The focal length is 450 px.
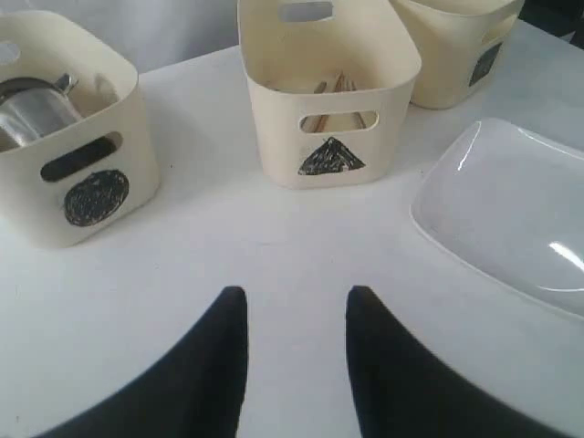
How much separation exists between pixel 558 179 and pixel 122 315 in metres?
0.503

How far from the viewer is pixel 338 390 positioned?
1.213ft

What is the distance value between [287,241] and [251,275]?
0.183 feet

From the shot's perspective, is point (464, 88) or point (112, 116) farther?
point (464, 88)

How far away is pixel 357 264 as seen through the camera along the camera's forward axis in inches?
17.94

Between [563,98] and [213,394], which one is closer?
[213,394]

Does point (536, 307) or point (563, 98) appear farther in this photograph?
point (563, 98)

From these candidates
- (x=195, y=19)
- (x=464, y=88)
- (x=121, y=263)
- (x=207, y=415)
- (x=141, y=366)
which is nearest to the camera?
(x=207, y=415)

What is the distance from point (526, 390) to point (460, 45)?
384mm

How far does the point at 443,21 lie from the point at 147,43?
0.475 m

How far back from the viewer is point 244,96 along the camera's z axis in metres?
0.673

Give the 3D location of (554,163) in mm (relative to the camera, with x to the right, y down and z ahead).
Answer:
(322, -43, 554)

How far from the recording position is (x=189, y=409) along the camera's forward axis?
0.216ft

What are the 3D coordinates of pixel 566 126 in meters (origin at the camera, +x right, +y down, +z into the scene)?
(0.369, -0.097, 0.607)

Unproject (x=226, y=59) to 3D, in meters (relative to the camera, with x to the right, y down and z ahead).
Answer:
(-0.106, -0.231, 0.749)

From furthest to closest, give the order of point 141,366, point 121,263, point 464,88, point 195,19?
1. point 195,19
2. point 464,88
3. point 121,263
4. point 141,366

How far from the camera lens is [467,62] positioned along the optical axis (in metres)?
0.571

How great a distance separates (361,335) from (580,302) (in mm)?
419

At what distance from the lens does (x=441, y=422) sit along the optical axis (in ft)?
0.203

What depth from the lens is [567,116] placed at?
62.1 cm

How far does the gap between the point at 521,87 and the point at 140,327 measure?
0.616 meters

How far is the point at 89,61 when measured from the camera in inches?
19.92

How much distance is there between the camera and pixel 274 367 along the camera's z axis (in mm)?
384
